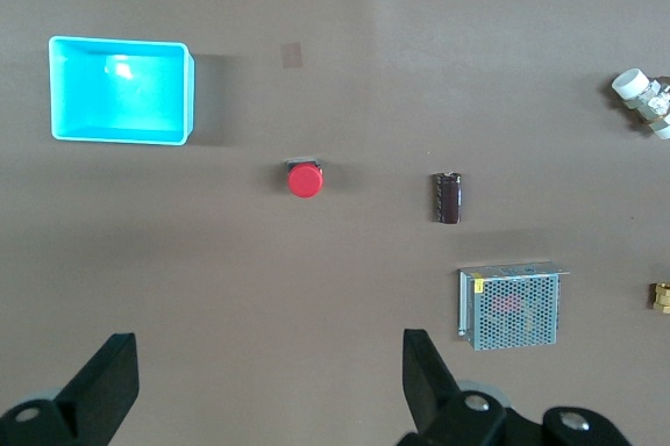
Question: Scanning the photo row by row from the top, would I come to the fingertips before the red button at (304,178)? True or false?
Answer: False

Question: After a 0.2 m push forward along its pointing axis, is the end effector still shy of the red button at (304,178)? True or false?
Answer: True

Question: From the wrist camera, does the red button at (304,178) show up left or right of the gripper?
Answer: Right

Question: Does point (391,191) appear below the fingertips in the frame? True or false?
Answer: False

